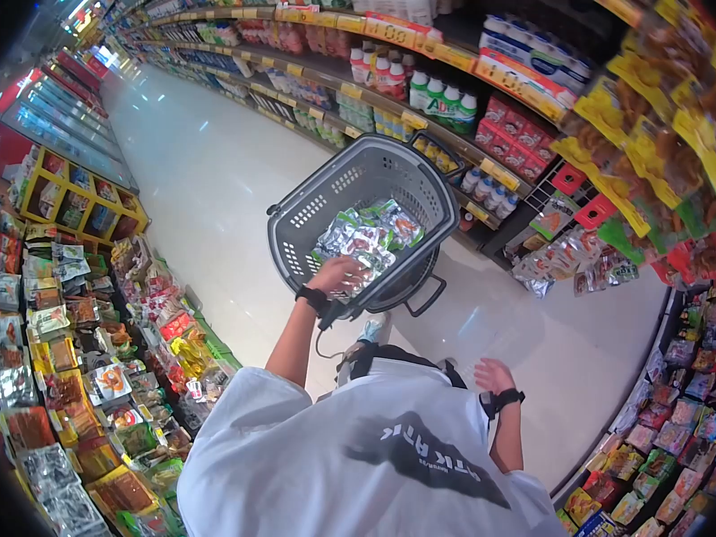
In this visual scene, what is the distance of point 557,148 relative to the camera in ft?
1.264

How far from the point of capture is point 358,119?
3.314 feet

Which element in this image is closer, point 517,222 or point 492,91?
point 492,91

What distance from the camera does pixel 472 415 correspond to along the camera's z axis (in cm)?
39.7

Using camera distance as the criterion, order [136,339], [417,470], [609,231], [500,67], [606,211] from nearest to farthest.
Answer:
[417,470] → [500,67] → [606,211] → [609,231] → [136,339]

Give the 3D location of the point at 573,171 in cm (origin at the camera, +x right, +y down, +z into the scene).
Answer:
(46.4, -20.9, 43.0)

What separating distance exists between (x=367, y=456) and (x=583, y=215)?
25.16 inches

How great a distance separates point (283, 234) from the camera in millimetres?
792

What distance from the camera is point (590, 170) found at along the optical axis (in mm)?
365

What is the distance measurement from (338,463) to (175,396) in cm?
156.6

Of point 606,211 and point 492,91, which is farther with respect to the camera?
point 492,91

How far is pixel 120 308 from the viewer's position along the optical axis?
1392mm

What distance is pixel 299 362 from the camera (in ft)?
1.486

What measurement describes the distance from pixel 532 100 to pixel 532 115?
0.106 m

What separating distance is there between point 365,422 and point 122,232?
2.434 meters

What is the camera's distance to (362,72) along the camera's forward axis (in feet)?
2.219

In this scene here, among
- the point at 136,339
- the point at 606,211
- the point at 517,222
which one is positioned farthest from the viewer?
the point at 136,339

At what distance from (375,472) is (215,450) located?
141 mm

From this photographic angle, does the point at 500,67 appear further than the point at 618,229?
No

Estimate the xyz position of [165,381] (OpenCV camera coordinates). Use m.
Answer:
(-1.163, 0.677, 1.249)

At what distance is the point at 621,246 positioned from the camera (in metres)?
0.443

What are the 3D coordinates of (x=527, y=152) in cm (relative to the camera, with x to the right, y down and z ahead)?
(41.3, -28.6, 53.7)

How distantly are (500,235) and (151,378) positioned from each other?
73.30 inches
